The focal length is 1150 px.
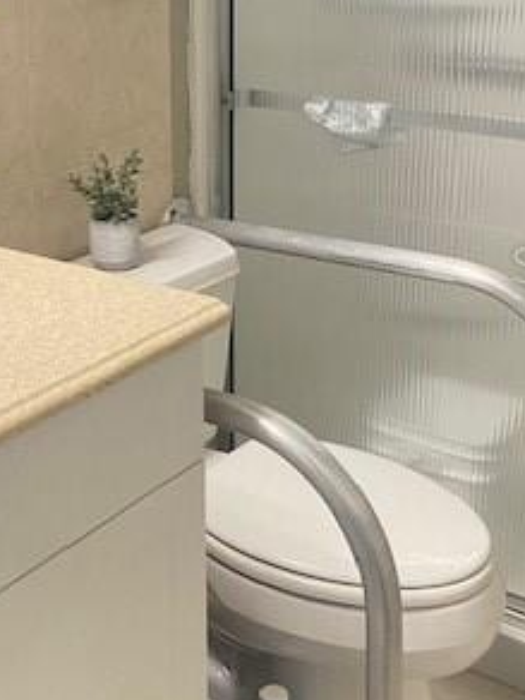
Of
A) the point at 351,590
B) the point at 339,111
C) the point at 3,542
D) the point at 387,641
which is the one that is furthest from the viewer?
the point at 339,111

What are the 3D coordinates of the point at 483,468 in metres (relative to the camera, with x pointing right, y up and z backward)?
(0.37, -0.20, -2.01)

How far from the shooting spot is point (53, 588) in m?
1.10

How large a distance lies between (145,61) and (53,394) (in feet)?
3.19

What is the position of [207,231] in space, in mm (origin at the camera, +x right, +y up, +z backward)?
(-88, 190, -1825)

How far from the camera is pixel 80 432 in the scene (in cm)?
108

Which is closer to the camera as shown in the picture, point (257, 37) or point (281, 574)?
point (281, 574)

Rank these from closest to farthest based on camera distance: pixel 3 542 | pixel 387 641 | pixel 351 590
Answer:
pixel 3 542 < pixel 387 641 < pixel 351 590

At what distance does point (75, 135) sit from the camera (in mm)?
1729

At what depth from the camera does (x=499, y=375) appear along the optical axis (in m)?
1.94

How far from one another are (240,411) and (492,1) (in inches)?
32.3

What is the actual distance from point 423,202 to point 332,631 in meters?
0.73

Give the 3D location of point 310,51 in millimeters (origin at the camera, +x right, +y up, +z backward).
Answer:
(82, 508, -1938)

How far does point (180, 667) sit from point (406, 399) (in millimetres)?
849

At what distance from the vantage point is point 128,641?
4.00 ft

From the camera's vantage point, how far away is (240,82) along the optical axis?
2013 millimetres

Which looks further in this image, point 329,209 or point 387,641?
point 329,209

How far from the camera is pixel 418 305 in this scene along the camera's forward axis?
1983 mm

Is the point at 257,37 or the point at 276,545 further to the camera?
the point at 257,37

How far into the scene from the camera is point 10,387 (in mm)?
1024

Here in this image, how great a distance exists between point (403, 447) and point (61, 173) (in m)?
0.79

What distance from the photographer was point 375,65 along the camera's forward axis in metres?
1.87

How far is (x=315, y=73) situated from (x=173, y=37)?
25 cm
